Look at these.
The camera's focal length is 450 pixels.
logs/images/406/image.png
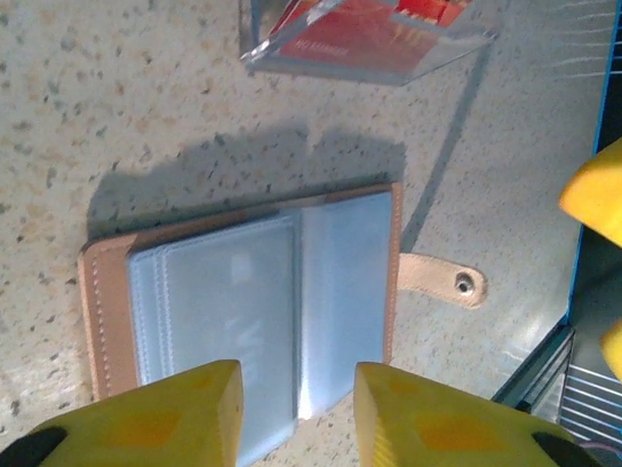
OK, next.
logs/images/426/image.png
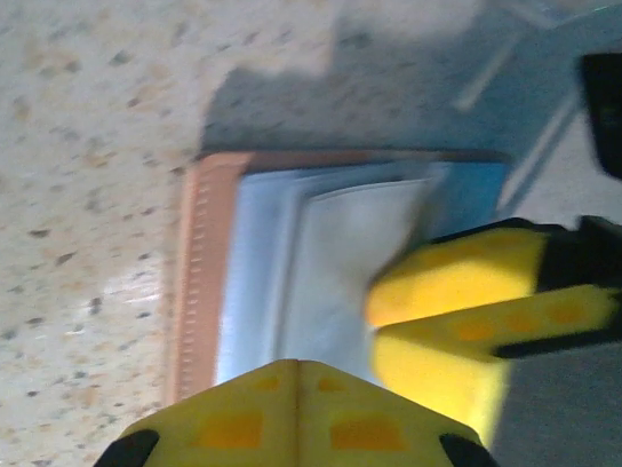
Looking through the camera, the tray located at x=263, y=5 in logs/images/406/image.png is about 14.3 cm away.
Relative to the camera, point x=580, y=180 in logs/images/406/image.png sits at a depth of 13.0 cm.
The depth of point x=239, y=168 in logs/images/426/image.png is 10.8 cm.
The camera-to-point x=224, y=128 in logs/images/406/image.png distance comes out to 14.9 cm.
